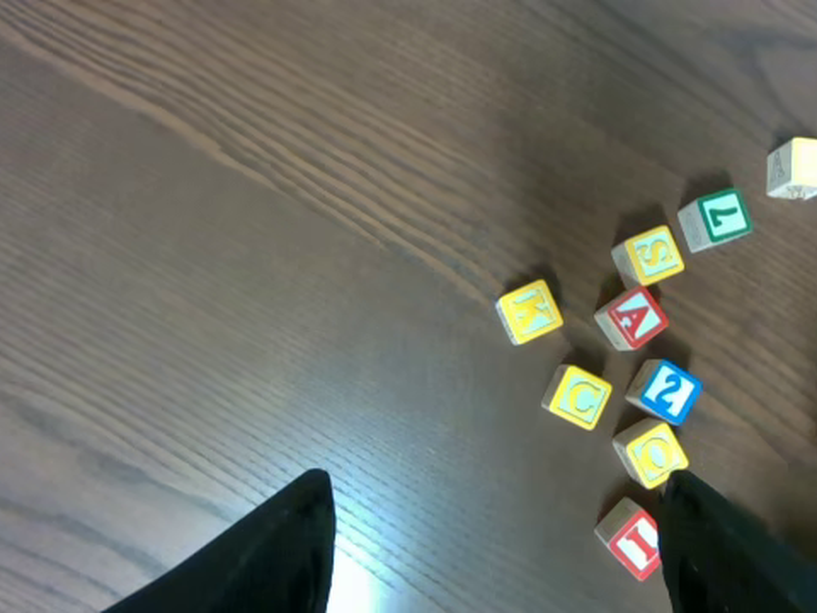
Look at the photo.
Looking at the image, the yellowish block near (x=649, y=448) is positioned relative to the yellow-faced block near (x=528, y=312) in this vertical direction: down.
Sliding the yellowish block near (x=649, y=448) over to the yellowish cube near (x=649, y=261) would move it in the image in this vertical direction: up.
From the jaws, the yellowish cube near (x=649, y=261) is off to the right as seen in the photo.
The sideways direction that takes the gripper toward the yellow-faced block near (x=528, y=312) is right.
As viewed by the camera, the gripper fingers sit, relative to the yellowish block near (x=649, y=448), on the left.
